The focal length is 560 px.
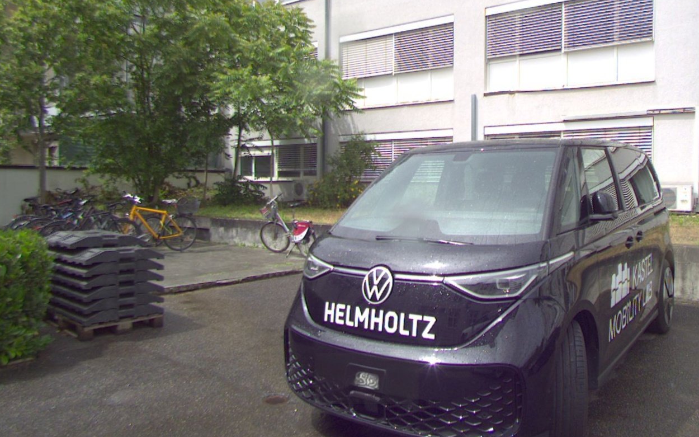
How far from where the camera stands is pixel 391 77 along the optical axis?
653 inches

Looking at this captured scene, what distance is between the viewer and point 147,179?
1682 cm

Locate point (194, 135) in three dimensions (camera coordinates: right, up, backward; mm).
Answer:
(-3905, 2047, -14636)

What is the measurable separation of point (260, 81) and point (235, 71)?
623 mm

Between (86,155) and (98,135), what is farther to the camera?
(86,155)

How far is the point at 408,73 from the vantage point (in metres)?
16.2

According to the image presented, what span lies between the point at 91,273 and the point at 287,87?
29.0ft

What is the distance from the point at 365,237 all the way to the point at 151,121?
43.2 feet

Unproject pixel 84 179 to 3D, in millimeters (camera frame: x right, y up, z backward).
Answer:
(-7626, 1121, -17130)

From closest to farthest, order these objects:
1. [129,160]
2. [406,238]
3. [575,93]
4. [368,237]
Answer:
1. [406,238]
2. [368,237]
3. [575,93]
4. [129,160]

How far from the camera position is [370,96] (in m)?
17.2

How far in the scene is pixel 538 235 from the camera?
120 inches

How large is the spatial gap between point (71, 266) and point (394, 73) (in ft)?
39.8

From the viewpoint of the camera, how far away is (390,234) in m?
3.55

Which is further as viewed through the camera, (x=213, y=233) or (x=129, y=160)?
(x=129, y=160)

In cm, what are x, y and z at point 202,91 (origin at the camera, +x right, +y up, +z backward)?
(-373, 316, -1467)

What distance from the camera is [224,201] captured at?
54.5 feet

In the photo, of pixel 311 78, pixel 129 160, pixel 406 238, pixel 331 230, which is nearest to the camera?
pixel 406 238

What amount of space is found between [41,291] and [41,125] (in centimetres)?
802

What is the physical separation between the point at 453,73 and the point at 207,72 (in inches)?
255

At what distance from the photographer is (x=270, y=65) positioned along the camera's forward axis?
14604mm

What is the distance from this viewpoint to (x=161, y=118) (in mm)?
14542

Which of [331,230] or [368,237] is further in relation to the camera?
[331,230]
